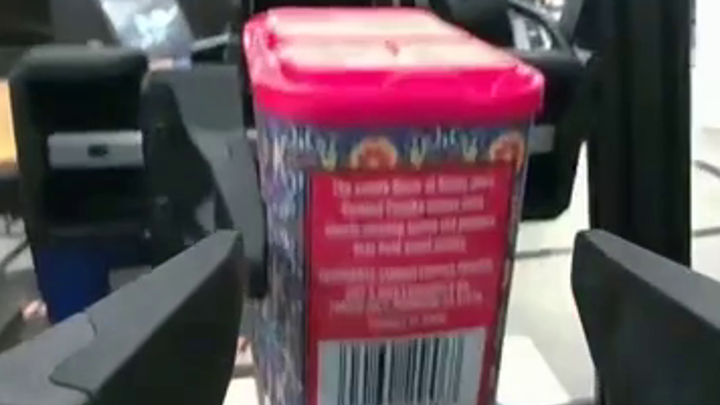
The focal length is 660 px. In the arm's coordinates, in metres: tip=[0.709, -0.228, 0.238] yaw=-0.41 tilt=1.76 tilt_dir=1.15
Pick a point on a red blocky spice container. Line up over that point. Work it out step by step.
Red blocky spice container: pixel (397, 106)
Going straight down, the gripper lands at: (411, 255)
Gap right in the image ≈ -0.002 m
Gap up in the image ≈ -0.004 m
Image right, in the arm's axes = (cos(yaw), sin(yaw)) = (cos(-0.41), sin(-0.41)) = (0.917, -0.399)
Image up, in the arm's axes = (-sin(yaw), cos(yaw)) = (0.399, 0.917)
Move = gap right · image right + gap up · image up = -0.002 · (0.917, -0.399) + (-0.004) · (0.399, 0.917) = (-0.003, -0.003) m
Goal = tip + move = (0.709, -0.228) + (-0.003, -0.003) = (0.706, -0.231) m
Distance to move = √((-0.003)² + (-0.003)²) = 0.004 m
Lined up already (within 0.02 m)? 0.004 < 0.02, so yes
